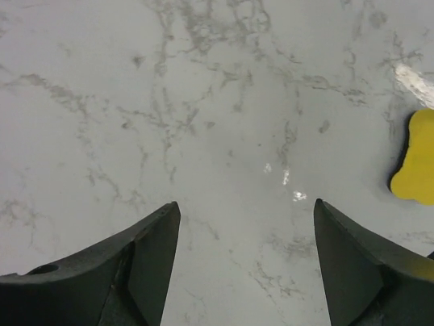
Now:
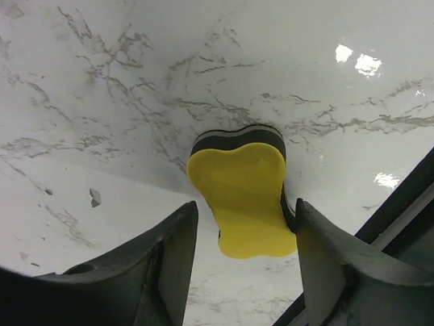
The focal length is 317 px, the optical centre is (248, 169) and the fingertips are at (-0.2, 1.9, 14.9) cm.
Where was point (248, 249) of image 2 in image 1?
[408, 192]
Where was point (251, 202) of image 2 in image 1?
out of view
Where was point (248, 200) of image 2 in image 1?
out of view
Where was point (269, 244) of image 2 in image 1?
[424, 192]
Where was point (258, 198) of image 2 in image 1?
out of view
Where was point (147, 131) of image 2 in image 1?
[388, 99]
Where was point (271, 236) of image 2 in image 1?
[428, 186]
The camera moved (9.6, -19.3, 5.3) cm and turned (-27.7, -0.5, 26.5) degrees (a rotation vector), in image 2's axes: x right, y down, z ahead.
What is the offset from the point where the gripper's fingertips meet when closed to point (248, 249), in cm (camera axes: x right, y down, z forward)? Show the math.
Match in image 1: (408, 192)
Lens distortion: small
Without the rotation = (408, 192) rotated by (27.7, 0.5, -26.5) degrees = (389, -55)
Parallax in y = -55 - 249 = -304 px
Pixels from centre = -55 - 169 = -224 px
Depth = (focal length * move down - pixels from centre * move ahead) / parallax = (317 * (-19.3) - (-224) * 5.3) / (-304) = (-6118.1 - (-1187.2)) / (-304) = -4930.9 / (-304) = 16.2 cm
Right of the camera = (x - centre x) * depth / focal length = (248 - 248) * 16.2 / 317 = 0.0 cm
Down from the camera = (y - centre y) * depth / focal length = (249 - 169) * 16.2 / 317 = 4.1 cm
From the fingertips = (right, down, depth) - fingertips = (0.0, 4.1, 16.2) - (-0.2, 1.9, 14.9) = (0.2, 2.2, 1.3) cm
If I closed now, would that point be between the fingertips? no
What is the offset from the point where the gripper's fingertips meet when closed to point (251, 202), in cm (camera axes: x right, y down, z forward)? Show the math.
Match in image 1: out of view, so can't triangulate
Depth ≈ 13.6 cm
Right of the camera = (x - centre x) * depth / focal length = (251 - 248) * 13.6 / 317 = 0.1 cm
Down from the camera = (y - centre y) * depth / focal length = (202 - 169) * 13.6 / 317 = 1.4 cm
From the fingertips = (right, down, depth) - fingertips = (0.1, 1.4, 13.6) - (-0.2, 1.9, 14.9) = (0.3, -0.5, -1.3) cm
If I closed now, would that point be between the fingertips? maybe
